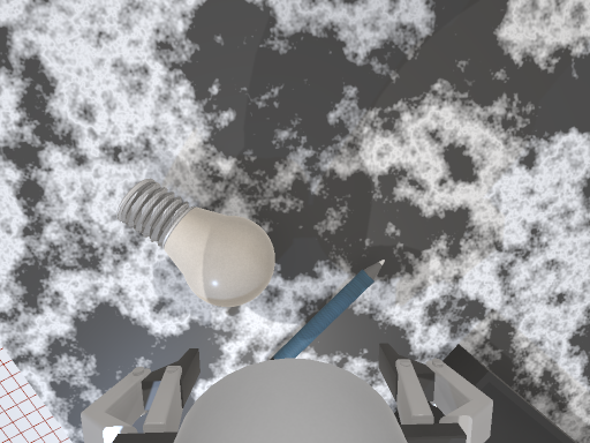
1. Can you see whether the bulb at (203, 243) or the spot at (149, 97) is farther from the camera?
the spot at (149, 97)
2. Looking at this photo, what's the depth of the pen at (328, 313)?
164 millimeters
3. What distance is the spot at (40, 215) from the camera at?
159 millimeters
4. Can you estimate how far the bulb at (203, 243) is from the pen at (328, 313)?
84 millimeters
5. Say how far the spot at (40, 215) is from the spot at (30, 375).
98 millimeters
